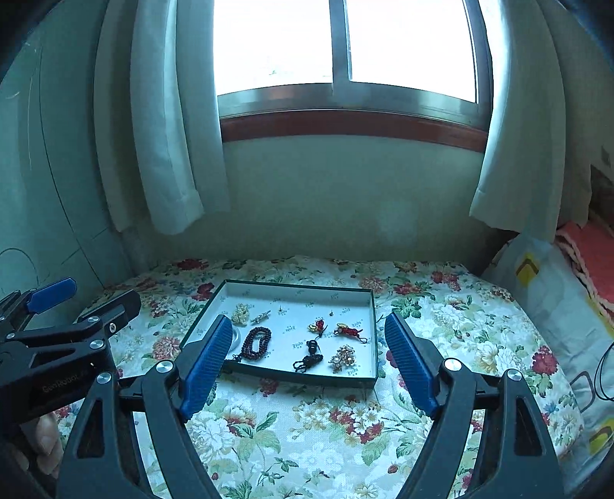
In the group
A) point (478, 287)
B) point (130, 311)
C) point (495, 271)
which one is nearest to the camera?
point (130, 311)

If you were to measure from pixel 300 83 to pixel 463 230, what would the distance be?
0.732 metres

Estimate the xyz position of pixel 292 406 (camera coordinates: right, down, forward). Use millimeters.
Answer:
(-22, 231, 295)

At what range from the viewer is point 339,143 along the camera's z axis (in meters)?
0.600

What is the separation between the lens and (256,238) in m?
0.741

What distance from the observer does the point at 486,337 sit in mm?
357

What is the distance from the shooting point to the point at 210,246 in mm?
759

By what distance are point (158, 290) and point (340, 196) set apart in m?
0.593

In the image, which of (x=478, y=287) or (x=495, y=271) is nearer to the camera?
(x=478, y=287)

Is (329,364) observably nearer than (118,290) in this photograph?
Yes

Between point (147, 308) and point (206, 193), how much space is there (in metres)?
0.338

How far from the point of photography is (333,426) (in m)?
0.263

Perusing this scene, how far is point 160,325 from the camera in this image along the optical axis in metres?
0.439

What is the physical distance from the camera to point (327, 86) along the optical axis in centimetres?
63.5

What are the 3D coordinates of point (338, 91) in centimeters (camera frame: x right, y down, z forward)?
(9.6, -49.3, 61.5)

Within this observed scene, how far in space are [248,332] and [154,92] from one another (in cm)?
57.0

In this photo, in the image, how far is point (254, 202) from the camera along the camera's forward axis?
69.0 centimetres

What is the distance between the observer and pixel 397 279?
59.2cm

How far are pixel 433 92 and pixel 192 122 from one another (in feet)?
2.447

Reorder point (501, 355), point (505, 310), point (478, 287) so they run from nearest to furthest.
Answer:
point (501, 355) → point (505, 310) → point (478, 287)

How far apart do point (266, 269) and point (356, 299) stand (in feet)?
0.877

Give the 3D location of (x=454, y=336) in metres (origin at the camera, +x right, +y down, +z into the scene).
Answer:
(0.291, 0.169, 0.381)
